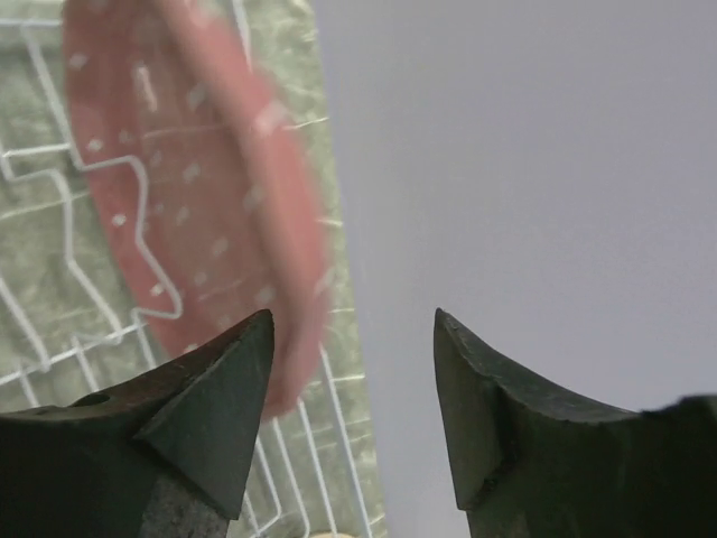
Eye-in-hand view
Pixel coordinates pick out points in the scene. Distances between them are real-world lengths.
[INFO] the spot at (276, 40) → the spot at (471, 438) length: 34.0cm
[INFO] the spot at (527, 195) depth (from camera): 27.5cm
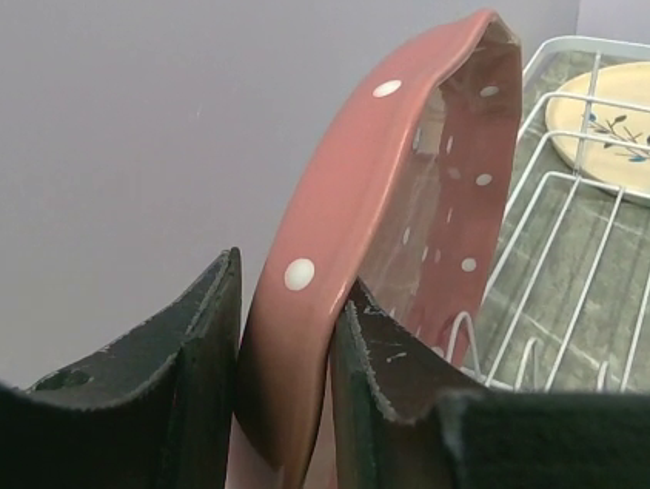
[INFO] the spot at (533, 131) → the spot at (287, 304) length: 43.9cm
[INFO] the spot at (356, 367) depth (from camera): 8.4cm
